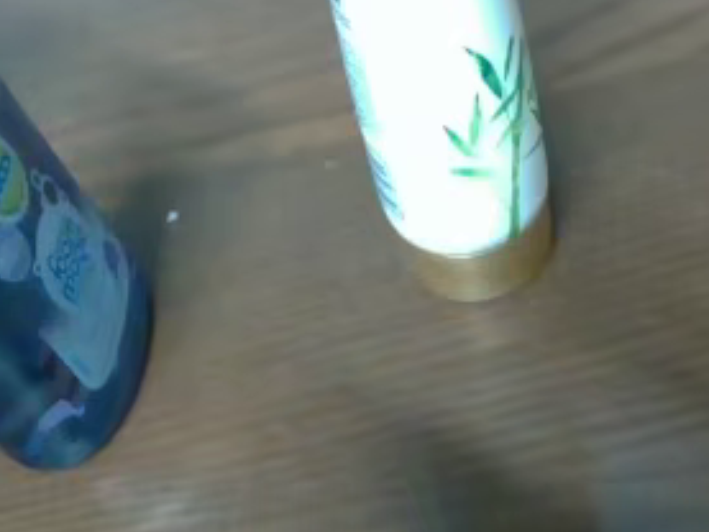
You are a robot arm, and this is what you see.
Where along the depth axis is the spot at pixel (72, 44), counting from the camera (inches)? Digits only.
15.8
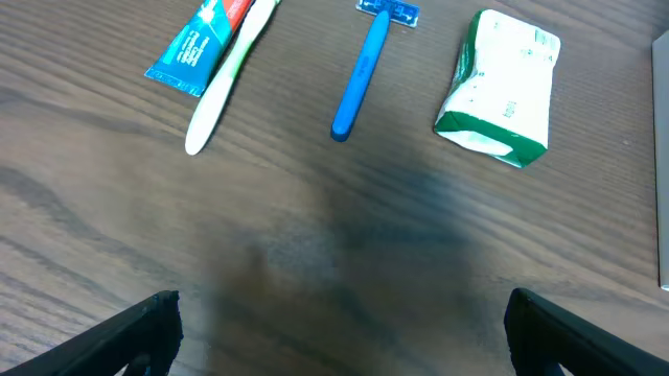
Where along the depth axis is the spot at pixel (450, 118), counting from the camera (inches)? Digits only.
7.3
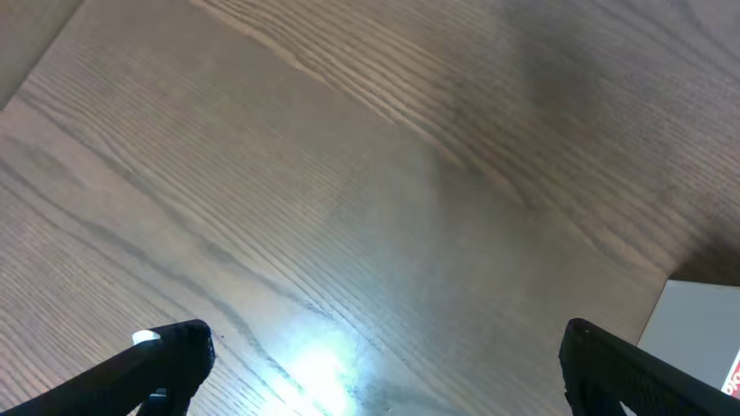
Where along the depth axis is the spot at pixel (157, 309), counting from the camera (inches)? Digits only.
14.3
